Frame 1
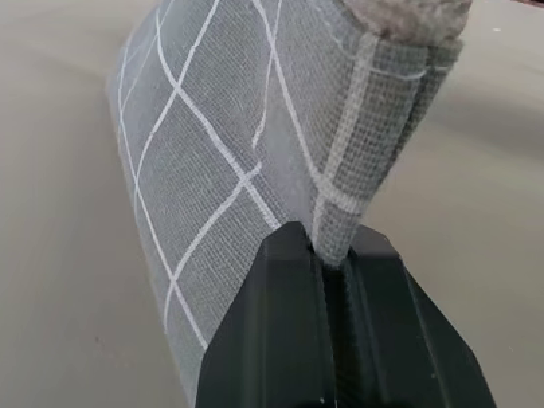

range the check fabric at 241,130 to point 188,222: 3 cm
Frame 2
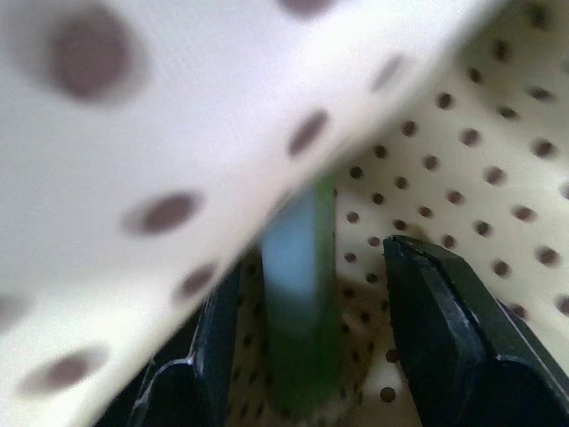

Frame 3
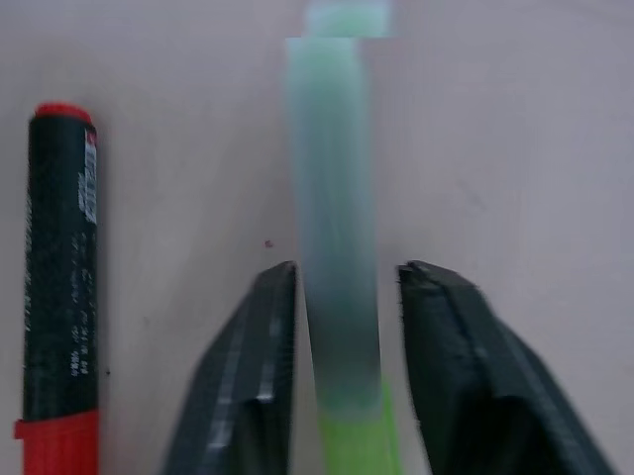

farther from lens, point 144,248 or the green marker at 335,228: Point 144,248
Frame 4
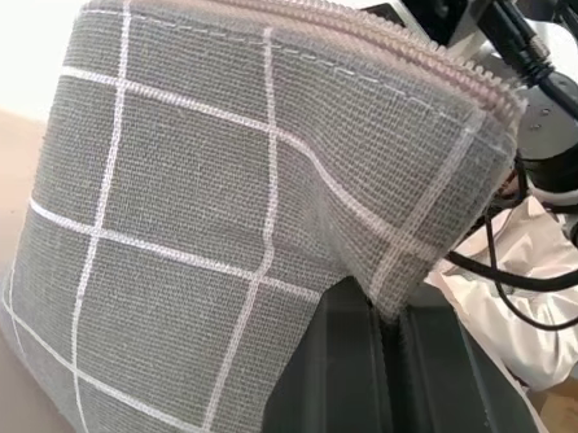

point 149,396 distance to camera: 12 cm
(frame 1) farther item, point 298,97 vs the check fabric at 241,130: The check fabric at 241,130
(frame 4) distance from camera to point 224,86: 11 cm
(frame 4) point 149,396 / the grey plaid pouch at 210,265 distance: 3 cm
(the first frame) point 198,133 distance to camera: 15 cm
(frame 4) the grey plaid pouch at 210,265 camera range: 11 cm
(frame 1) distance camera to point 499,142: 31 cm
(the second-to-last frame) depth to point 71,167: 12 cm
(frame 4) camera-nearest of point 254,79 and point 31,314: Point 254,79
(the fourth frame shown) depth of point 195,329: 11 cm
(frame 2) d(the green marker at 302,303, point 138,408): 6 cm
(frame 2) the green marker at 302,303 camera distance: 10 cm
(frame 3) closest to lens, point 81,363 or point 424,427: Point 424,427
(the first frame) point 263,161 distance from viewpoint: 11 cm
